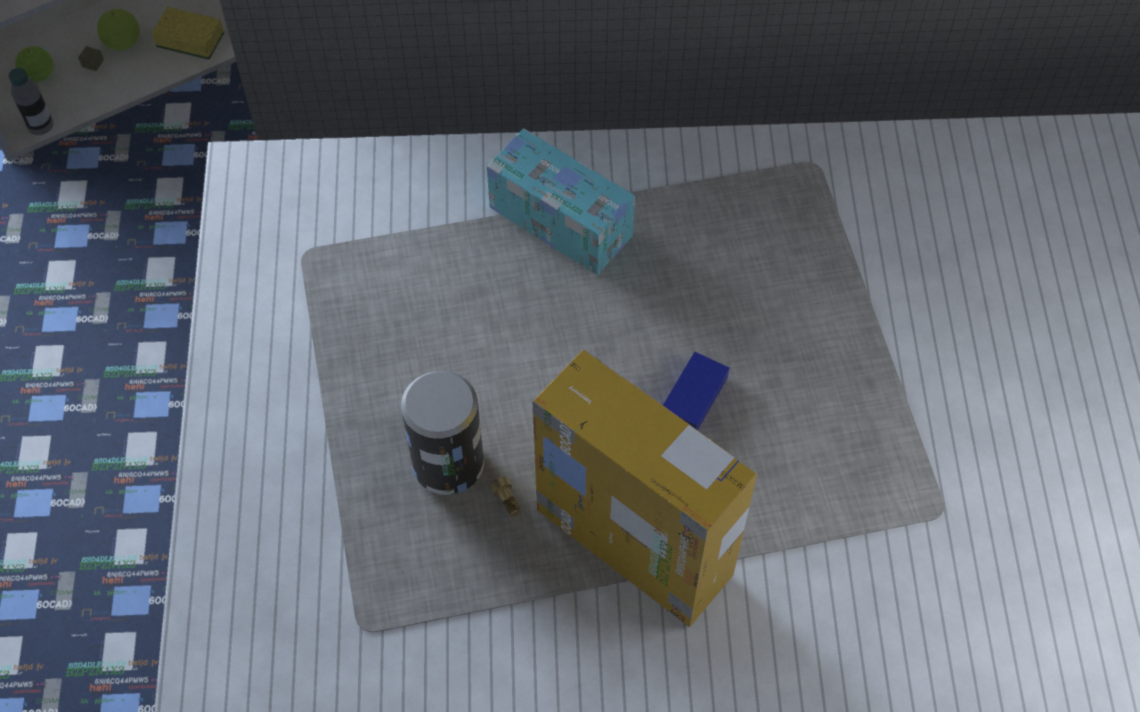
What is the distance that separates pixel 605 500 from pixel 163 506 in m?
1.314

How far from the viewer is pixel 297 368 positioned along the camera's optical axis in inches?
59.54

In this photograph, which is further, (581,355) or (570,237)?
(570,237)

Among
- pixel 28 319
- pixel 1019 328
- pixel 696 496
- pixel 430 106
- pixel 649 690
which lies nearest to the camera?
pixel 696 496

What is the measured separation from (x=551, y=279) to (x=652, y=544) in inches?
14.26

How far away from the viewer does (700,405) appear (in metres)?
1.467

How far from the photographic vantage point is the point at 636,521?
1.284 meters

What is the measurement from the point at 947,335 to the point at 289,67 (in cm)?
85.7

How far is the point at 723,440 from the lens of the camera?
1.471 m

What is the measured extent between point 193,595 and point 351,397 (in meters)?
0.236

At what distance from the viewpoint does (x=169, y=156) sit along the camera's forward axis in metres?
2.774

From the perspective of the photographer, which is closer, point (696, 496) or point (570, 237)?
point (696, 496)

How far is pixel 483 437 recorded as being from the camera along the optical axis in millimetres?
1473

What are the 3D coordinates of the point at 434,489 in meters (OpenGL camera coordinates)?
(-0.123, -0.121, -1.431)

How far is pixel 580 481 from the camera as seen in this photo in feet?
4.293

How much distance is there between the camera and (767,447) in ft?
4.814

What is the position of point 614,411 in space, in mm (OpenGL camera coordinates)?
(36, -44, -1250)
